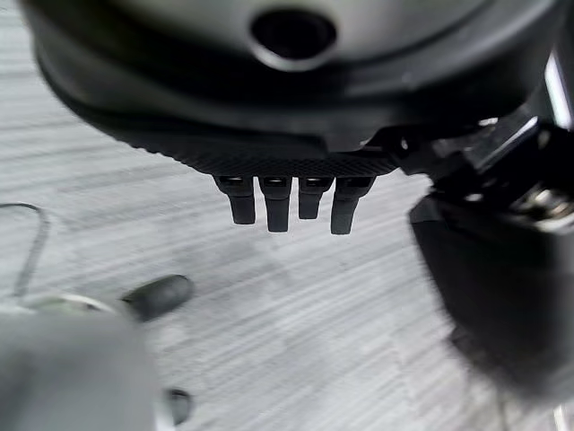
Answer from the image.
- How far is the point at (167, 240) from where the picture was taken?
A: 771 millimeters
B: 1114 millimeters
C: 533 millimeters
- C: 533 millimeters
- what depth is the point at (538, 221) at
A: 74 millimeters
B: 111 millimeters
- A: 74 millimeters
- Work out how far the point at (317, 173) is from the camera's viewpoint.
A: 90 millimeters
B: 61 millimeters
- A: 90 millimeters
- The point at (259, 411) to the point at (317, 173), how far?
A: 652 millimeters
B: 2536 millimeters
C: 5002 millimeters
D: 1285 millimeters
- A: 652 millimeters
